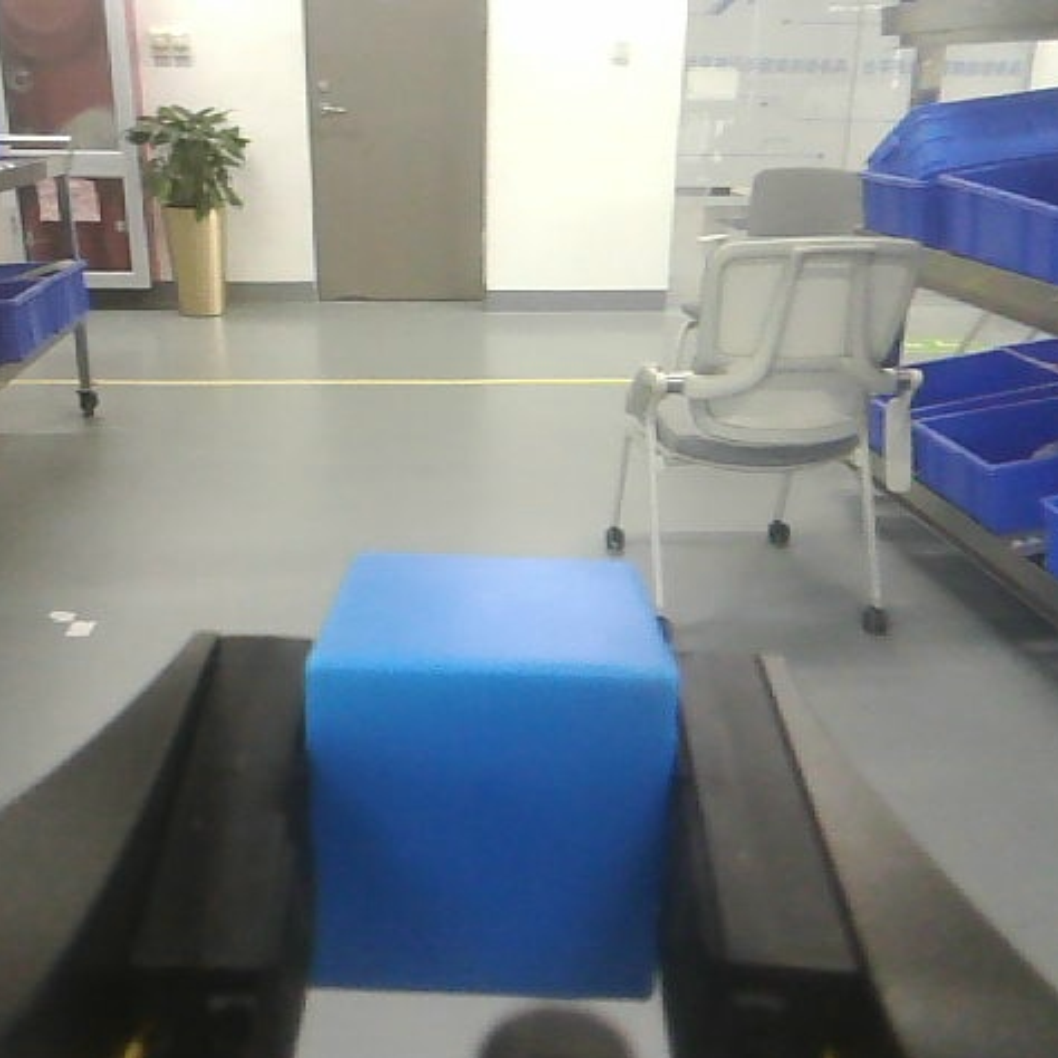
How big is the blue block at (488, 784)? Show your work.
Actual span ~ 4.0 cm
Opposite edges: (482, 992), (496, 559)
Span in pixels = sqrt((496 - 482)**2 + (992 - 559)**2) = 433 px
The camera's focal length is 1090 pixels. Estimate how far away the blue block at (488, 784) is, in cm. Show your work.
Distance = focal length * actual span / span in pixels = 1090 * 4.0 / 433 = 10.1 cm
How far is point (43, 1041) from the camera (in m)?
0.06
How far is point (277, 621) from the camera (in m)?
2.36
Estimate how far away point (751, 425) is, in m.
2.23
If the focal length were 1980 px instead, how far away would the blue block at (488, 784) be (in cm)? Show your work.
Distance = focal length * actual span / span in pixels = 1980 * 4.0 / 433 = 18.3 cm
